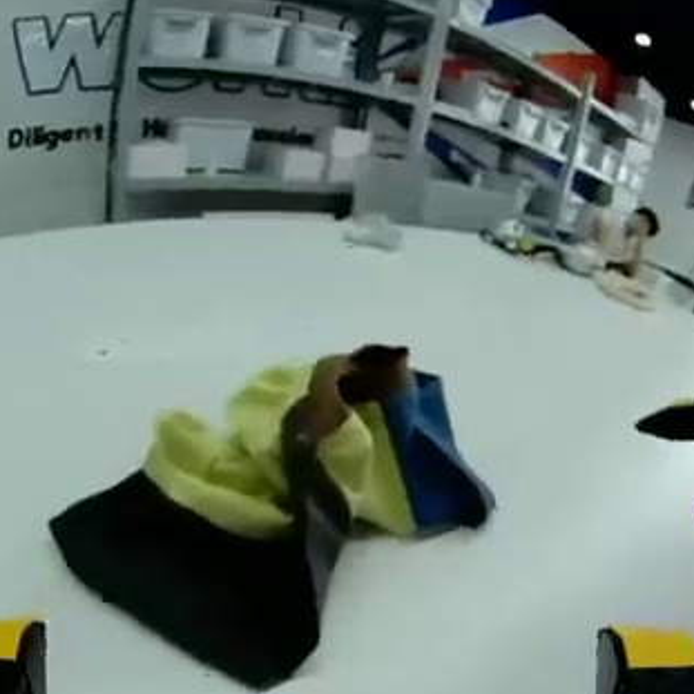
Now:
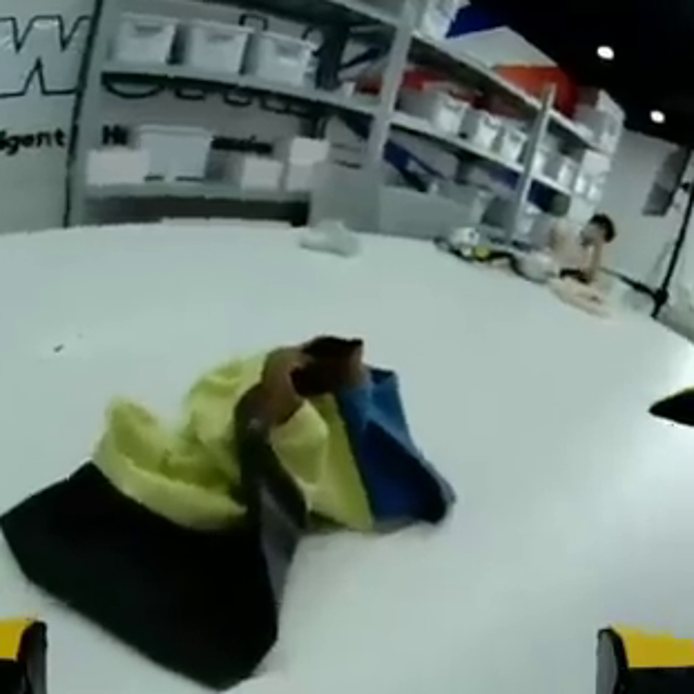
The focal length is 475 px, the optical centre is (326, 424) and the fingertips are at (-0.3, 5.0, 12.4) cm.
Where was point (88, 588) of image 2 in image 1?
[137, 591]
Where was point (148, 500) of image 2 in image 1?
[196, 507]
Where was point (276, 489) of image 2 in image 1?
[322, 501]
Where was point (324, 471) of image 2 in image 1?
[369, 480]
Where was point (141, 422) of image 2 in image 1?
[190, 431]
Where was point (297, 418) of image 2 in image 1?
[344, 428]
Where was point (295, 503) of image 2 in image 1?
[340, 511]
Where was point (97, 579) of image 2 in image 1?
[146, 583]
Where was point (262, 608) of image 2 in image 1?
[305, 613]
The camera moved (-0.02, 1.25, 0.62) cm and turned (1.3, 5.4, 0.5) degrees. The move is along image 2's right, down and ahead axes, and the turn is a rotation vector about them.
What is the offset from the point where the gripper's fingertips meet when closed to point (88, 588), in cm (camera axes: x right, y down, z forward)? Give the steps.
Match in image 1: (137, 591)
Lens distortion: too large to triangulate
Depth by eye: about 20.8 cm
Right of the camera: about -12.0 cm
Down from the camera: about 8.3 cm
Offset = (right, down, depth) - fingertips = (-12.0, 8.3, 20.8) - (-0.3, 5.0, 12.4) = (-11.7, 3.3, 8.4) cm
Between the fingers? no
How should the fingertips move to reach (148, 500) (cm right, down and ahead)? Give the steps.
Match in image 1: (196, 507)
Lens distortion: small
With the camera's turn undone = (196, 507) rotated by (-1.3, -5.4, -0.5) degrees = (147, 522)
Disparity in y = 522 - 500 = 22 px
Pixels from centre = 522 - 424 = 98 px
Depth = (focal length * move down - pixels from centre * move ahead) / disparity = (475 * 1.25 - 98 * 0.62) / 22 = (593.75 - 60.76) / 22 = 532.99 / 22 = 24.2 cm
Right of the camera: about -9.6 cm
Down from the camera: about 4.1 cm
Offset = (right, down, depth) - fingertips = (-9.6, 4.1, 24.2) - (-0.3, 5.0, 12.4) = (-9.3, -0.9, 11.8) cm
Between the fingers? no
